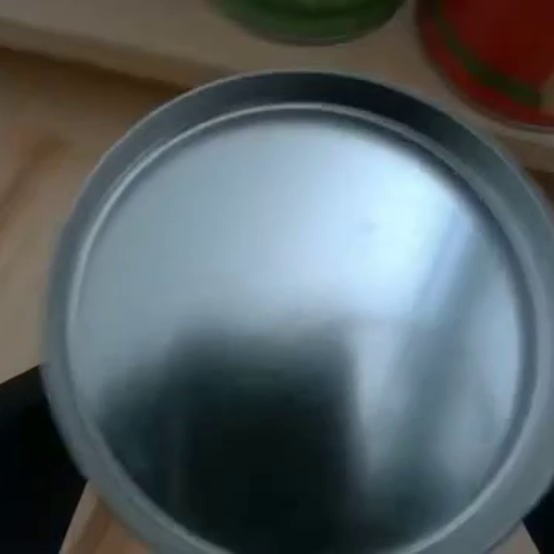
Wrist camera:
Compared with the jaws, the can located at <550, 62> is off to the right.
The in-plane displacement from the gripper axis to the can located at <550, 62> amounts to 6.6 centimetres to the right and 6.5 centimetres up.
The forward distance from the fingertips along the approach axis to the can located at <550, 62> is 4.0 centimetres.
